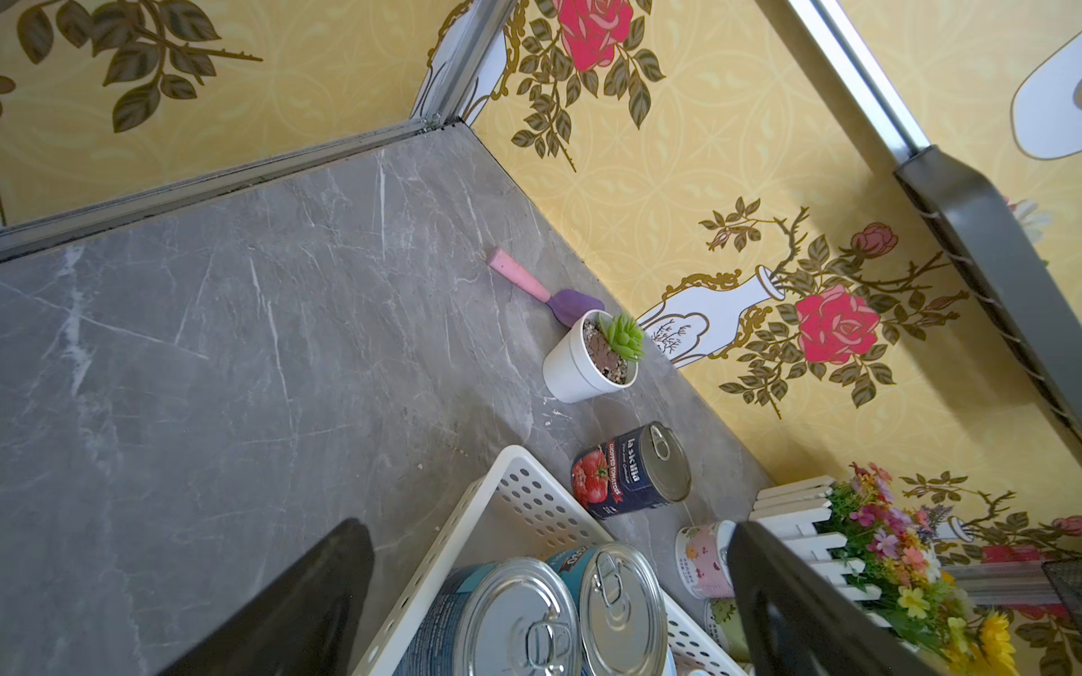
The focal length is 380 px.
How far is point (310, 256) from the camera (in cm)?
35.6
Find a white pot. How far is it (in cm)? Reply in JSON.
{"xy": [576, 381], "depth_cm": 42.9}
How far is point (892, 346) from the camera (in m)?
0.555
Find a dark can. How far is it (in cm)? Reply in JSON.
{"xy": [633, 475], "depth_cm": 36.3}
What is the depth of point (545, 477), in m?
0.309
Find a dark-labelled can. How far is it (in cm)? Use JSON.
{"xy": [610, 578], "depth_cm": 27.1}
